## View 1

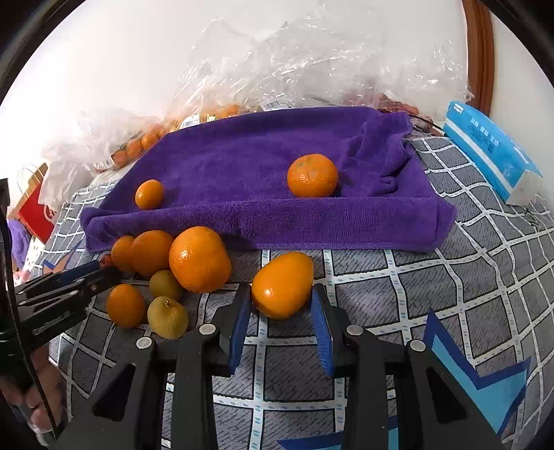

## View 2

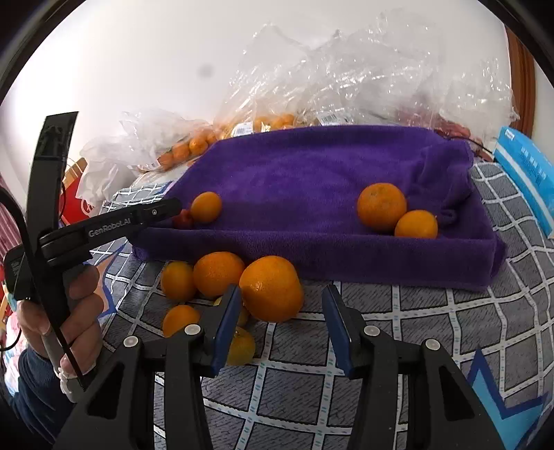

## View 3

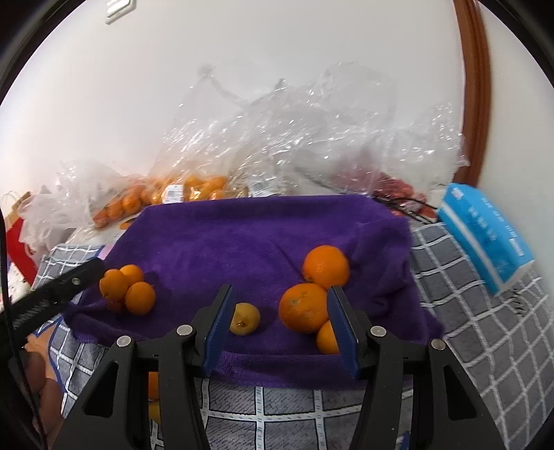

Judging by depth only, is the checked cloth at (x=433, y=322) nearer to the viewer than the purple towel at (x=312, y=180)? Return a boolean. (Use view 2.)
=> True
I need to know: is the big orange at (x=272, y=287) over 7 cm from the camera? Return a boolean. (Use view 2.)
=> True
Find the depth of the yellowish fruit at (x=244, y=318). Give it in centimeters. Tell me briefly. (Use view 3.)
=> Somewhere near 15.4 cm.
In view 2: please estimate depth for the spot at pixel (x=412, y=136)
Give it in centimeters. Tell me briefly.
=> Maybe 22.2 cm.
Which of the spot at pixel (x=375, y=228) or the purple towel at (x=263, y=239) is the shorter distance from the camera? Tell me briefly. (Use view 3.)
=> The spot at pixel (x=375, y=228) is closer.
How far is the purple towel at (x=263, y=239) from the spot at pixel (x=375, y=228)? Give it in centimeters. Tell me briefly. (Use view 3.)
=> Just about 12.9 cm.
